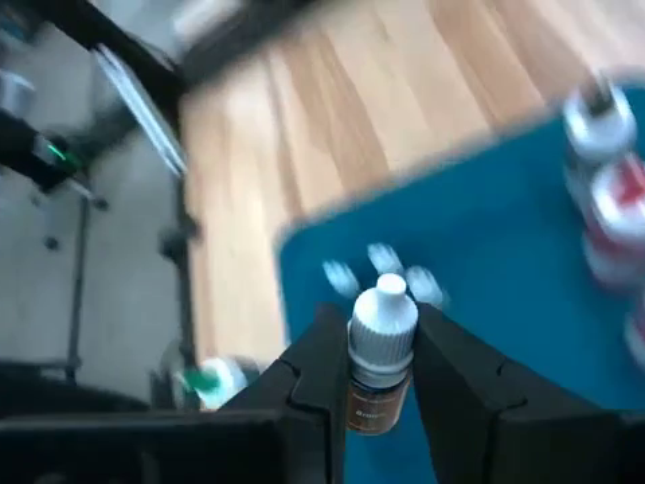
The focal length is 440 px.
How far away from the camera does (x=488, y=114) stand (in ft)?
1.137

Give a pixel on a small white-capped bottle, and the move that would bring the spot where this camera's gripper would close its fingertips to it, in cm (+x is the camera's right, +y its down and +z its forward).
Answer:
(378, 352), offset (-0.2, 0.5, -1.5)

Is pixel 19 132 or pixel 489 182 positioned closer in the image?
pixel 489 182

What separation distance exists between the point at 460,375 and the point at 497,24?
1.284 ft

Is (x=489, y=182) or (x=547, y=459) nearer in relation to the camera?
(x=547, y=459)

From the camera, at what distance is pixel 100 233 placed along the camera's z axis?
1.952 metres

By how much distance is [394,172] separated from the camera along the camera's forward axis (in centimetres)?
37.4

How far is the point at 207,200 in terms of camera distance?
489 mm

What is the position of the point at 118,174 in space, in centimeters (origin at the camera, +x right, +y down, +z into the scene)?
(-93.7, -31.3, 203.0)

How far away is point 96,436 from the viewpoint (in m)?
0.036

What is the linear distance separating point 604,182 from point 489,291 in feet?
0.404

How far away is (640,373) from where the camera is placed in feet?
0.788

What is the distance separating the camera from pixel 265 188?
17.70 inches

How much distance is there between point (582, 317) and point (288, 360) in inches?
10.04

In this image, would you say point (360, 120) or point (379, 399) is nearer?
point (379, 399)

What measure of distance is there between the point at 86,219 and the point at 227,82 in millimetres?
1800

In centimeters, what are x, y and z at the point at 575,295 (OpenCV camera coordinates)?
(16.1, 3.4, 27.0)

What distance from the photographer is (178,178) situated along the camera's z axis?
534mm
